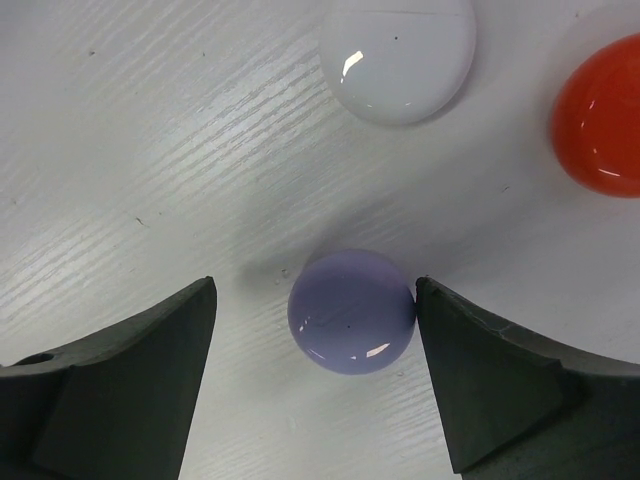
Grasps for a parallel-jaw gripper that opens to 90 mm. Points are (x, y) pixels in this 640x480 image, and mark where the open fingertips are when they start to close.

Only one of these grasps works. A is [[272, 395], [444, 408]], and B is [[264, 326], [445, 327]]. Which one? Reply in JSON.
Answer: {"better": "B", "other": "misses"}

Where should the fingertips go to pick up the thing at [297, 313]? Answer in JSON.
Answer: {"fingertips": [[265, 287], [440, 325]]}

